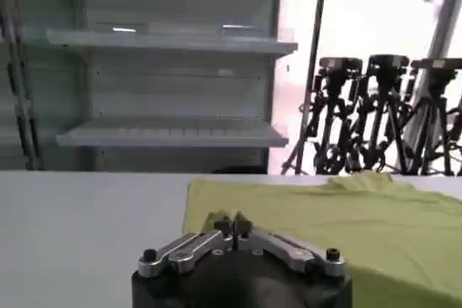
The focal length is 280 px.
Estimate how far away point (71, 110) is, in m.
1.211
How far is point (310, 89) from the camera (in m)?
0.969
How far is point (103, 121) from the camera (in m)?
1.286
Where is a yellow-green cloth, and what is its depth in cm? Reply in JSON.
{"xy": [405, 232], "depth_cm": 40.4}
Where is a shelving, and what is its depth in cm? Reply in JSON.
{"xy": [125, 131], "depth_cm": 114.1}
